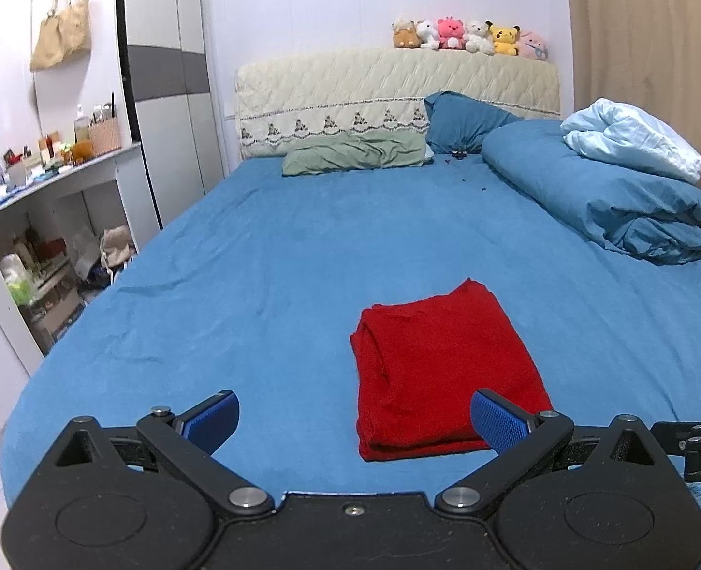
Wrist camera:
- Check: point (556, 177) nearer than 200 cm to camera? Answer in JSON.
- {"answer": true}
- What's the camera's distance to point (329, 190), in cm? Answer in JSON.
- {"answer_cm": 122}
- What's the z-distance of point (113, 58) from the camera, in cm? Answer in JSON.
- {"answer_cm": 96}
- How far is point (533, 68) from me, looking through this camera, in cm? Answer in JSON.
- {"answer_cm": 153}
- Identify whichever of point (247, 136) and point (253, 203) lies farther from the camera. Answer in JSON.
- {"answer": "point (247, 136)"}
